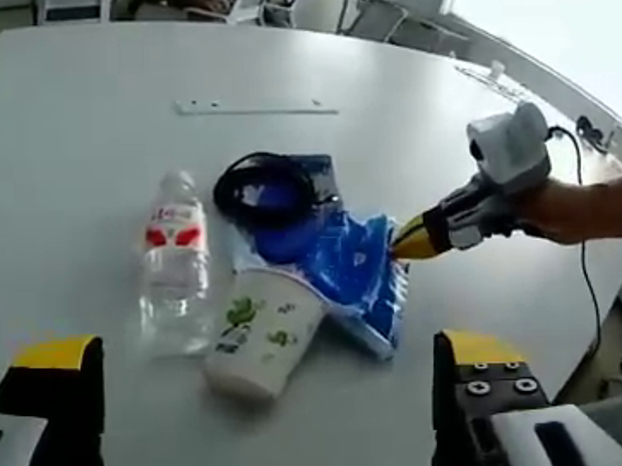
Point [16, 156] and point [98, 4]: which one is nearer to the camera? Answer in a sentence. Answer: Point [16, 156] is closest.
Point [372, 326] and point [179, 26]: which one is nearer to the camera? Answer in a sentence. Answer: Point [372, 326] is closest.
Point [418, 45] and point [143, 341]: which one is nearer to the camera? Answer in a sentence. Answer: Point [143, 341] is closest.
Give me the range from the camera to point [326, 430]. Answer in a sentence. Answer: I'd estimate 24.1 centimeters.
